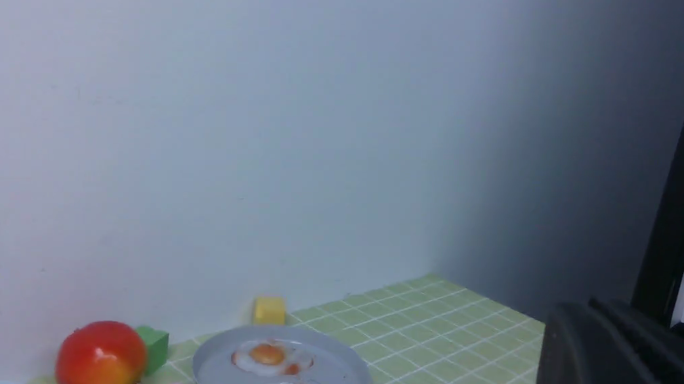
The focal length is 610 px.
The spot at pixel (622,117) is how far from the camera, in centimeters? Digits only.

143.9

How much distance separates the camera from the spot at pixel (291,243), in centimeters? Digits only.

79.1

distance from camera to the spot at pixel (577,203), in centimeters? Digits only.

140.4

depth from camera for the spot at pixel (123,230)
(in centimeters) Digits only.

62.0

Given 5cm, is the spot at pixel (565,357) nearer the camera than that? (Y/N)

N

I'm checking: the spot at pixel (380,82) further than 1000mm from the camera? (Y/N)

N

